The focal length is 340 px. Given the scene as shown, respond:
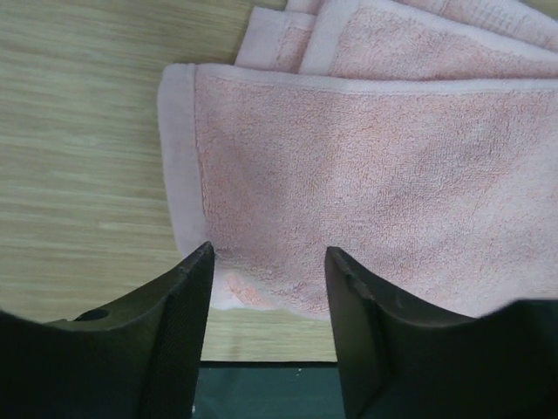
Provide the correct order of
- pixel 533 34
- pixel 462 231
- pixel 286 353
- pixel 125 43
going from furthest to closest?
pixel 286 353 > pixel 462 231 > pixel 533 34 > pixel 125 43

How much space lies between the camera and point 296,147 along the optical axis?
0.614 ft

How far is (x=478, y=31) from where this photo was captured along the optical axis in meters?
0.169

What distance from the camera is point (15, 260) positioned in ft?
0.664

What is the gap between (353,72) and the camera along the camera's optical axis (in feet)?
0.570

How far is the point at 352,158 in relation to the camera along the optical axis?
0.629ft

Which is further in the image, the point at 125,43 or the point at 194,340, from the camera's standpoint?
the point at 125,43

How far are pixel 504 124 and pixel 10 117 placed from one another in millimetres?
258

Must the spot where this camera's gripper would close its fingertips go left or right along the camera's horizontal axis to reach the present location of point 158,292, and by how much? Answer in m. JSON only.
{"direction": "left", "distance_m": 0.029}

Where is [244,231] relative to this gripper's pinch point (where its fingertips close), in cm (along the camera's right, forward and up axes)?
(-1.8, 6.2, 0.6)

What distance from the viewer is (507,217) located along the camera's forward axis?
0.717 ft

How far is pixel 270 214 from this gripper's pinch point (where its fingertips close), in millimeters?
60

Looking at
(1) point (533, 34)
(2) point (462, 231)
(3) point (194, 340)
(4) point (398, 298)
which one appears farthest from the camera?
(2) point (462, 231)

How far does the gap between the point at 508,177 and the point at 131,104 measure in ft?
0.714

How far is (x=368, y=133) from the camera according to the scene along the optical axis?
0.608 feet

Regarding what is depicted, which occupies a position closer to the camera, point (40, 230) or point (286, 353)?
point (40, 230)

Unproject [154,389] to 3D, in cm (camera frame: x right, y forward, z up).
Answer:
(-2.7, 7.4, -3.9)

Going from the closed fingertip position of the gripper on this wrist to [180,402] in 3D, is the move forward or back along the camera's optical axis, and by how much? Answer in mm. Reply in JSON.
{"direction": "back", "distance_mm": 55}

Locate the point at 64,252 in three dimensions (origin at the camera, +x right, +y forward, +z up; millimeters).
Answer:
(-130, 204, -25)

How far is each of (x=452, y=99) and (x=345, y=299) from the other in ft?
0.443

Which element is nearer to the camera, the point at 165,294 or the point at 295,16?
the point at 165,294

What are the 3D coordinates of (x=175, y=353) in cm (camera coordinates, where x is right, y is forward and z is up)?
(-2.7, 9.0, -3.8)

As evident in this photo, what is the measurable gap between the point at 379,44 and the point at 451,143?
0.226ft

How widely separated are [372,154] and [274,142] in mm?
56

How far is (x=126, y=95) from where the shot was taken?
16.7 centimetres

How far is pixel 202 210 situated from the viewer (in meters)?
0.201

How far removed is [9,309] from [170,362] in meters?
0.201
